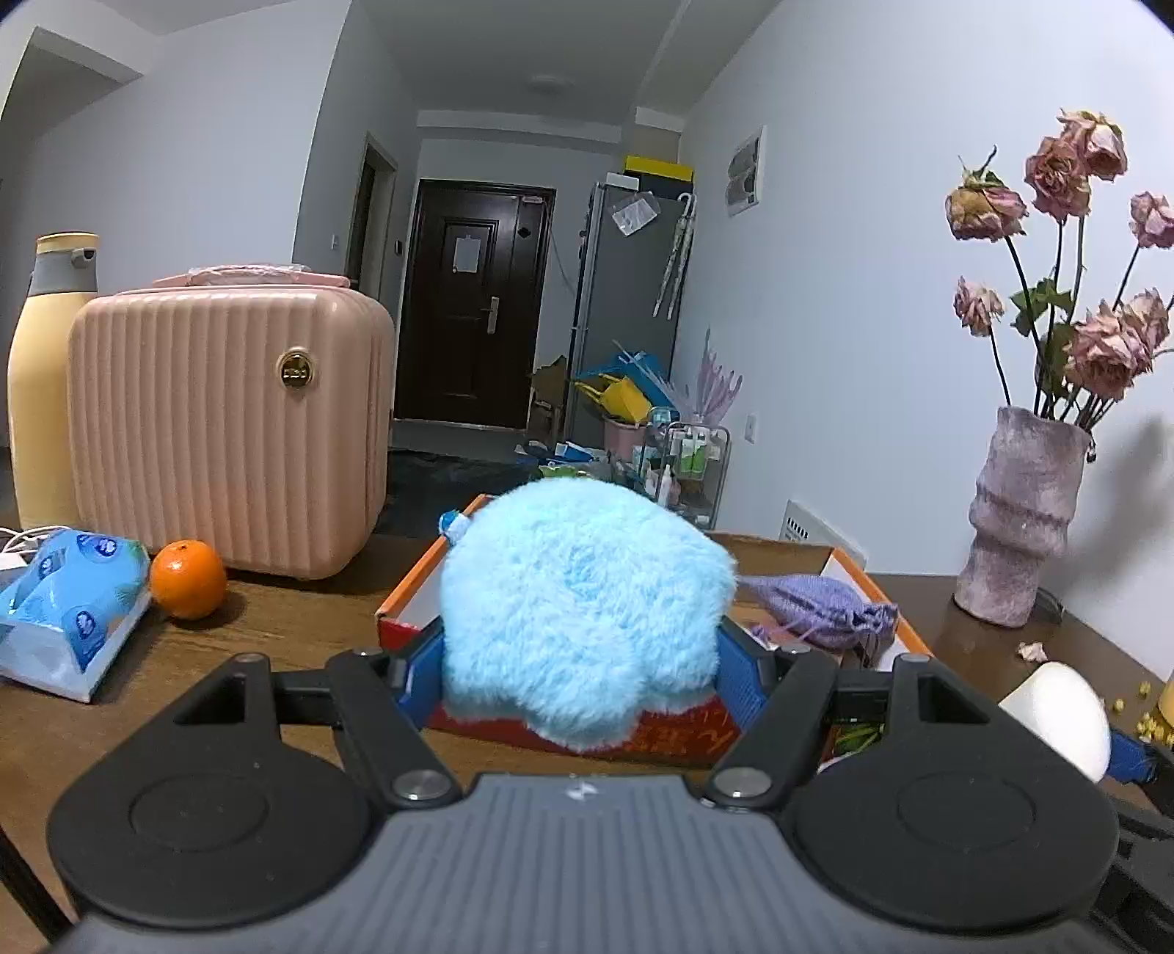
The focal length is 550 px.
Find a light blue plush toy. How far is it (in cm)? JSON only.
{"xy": [585, 601], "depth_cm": 13.3}
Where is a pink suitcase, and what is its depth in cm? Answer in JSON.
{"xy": [230, 415], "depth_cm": 34.6}
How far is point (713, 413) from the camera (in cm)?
222.8
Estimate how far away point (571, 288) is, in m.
4.469
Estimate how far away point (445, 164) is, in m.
3.961
